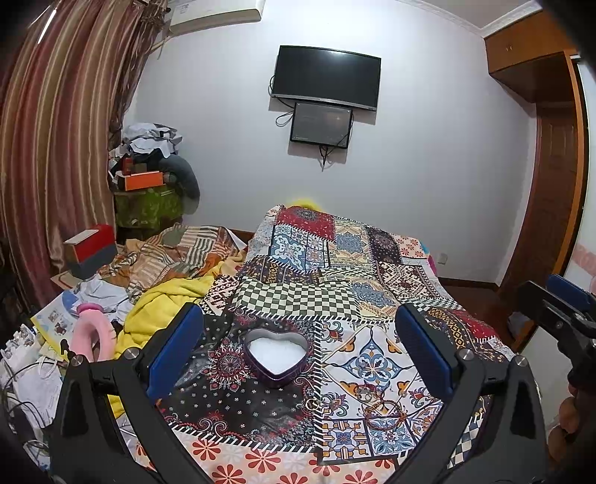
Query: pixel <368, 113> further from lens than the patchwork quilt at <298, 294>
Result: Yep
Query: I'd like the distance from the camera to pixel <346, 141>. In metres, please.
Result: That's 1.427 m.
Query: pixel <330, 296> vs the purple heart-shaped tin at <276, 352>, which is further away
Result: The more distant is pixel <330, 296>.
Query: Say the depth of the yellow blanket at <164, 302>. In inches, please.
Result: I'd estimate 18.0 in.
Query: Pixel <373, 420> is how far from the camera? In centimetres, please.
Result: 23.2 cm, roughly.
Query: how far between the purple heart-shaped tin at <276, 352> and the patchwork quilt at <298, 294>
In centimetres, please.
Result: Close to 18.0 cm.
